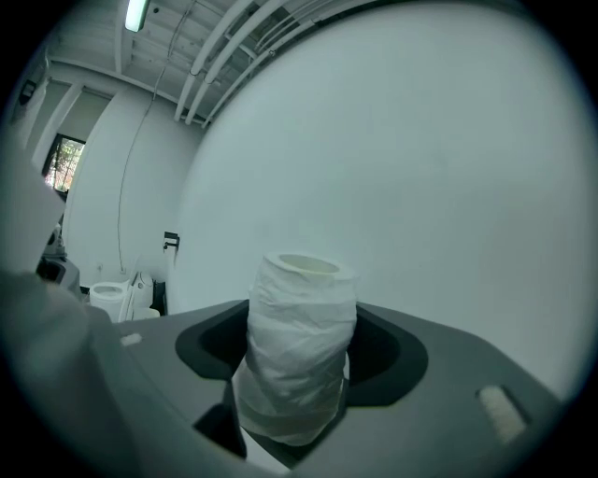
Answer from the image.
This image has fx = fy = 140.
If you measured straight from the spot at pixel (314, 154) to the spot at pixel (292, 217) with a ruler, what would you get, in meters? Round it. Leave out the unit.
0.10
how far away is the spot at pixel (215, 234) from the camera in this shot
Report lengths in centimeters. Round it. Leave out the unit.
37
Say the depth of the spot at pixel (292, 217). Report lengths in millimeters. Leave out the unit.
201
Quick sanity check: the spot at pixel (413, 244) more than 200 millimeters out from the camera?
No.
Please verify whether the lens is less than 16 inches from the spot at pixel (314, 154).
Yes.
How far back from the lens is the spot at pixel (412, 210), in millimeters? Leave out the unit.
111
